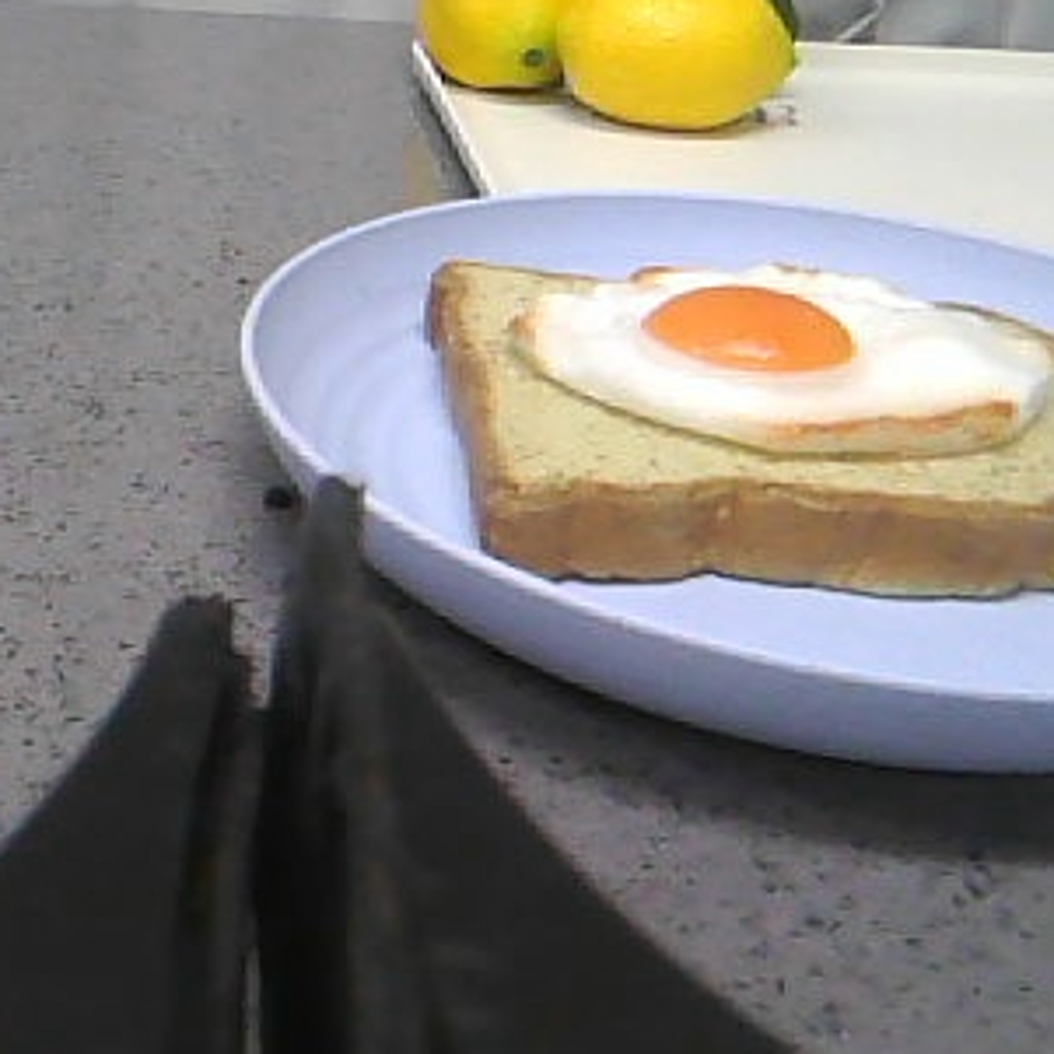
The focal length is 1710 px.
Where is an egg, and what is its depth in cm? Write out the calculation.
Position in the image: (761, 358)
Edges: (518, 332), (1044, 385)
Size in the image = sqrt((1044 - 518)**2 + (385 - 332)**2) = 529 px
Real size ~ 10.0 cm
Depth = focal length * real size / size in the image = 1710 * 10.0 / 529 = 32.3 cm
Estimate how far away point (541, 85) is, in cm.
64.4
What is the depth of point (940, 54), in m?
0.710
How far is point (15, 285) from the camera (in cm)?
44.7
